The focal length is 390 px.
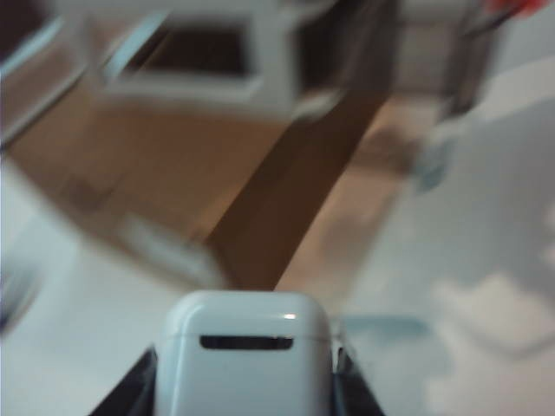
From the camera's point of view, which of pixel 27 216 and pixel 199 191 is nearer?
pixel 199 191

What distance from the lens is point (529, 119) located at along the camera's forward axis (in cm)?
30.0

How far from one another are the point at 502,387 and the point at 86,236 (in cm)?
29.2

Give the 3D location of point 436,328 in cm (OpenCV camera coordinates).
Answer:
(8.6, 6.8, 22.5)

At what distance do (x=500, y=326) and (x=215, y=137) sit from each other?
0.187 m

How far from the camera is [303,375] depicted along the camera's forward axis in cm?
8.8

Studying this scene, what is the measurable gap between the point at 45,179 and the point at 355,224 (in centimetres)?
19.9

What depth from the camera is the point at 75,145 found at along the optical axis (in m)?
0.227

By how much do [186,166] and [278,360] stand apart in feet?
0.442

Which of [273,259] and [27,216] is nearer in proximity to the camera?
[273,259]

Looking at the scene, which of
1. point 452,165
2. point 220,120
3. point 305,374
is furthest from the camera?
point 452,165

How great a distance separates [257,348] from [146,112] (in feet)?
0.601

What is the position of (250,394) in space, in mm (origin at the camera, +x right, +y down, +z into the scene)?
(-8, 41, 86)

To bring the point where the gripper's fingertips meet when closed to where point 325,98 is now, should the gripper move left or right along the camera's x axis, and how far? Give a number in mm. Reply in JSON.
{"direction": "right", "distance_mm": 30}

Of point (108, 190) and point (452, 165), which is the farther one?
point (452, 165)

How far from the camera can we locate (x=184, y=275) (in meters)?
0.244

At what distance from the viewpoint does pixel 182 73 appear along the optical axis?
0.227m

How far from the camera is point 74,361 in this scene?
0.256 m

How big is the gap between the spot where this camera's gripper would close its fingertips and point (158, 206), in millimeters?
118

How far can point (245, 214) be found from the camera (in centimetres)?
20.1

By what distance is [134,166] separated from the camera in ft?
0.685

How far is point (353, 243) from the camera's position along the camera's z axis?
266mm

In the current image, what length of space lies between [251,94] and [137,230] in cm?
9.8

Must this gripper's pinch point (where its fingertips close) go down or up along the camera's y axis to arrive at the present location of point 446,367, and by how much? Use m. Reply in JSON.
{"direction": "down", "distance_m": 0.047}

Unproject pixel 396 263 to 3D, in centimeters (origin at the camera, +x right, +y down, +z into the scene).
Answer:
(7.1, 3.5, 25.2)

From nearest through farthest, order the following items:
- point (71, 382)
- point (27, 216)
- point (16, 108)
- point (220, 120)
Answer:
point (220, 120) → point (71, 382) → point (27, 216) → point (16, 108)

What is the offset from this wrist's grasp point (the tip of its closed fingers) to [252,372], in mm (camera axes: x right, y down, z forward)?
(2, -1, -5)
